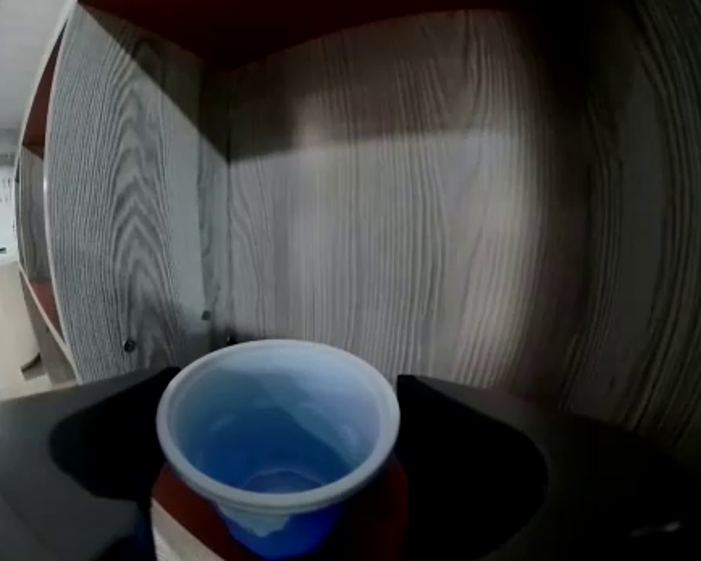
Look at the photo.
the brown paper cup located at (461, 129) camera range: No brown paper cup in view.
point (423, 112) range from camera: 130 mm.
pixel of the blue cup: (277, 435)
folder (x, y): Can't see any folder.
point (407, 337)/point (99, 341) farther from lens: Point (407, 337).
